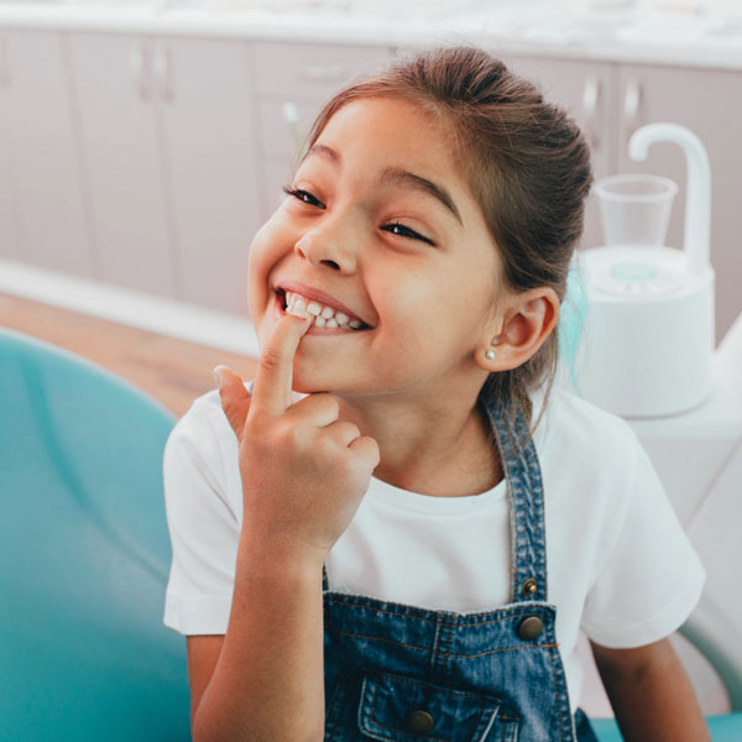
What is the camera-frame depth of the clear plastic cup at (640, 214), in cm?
152.8
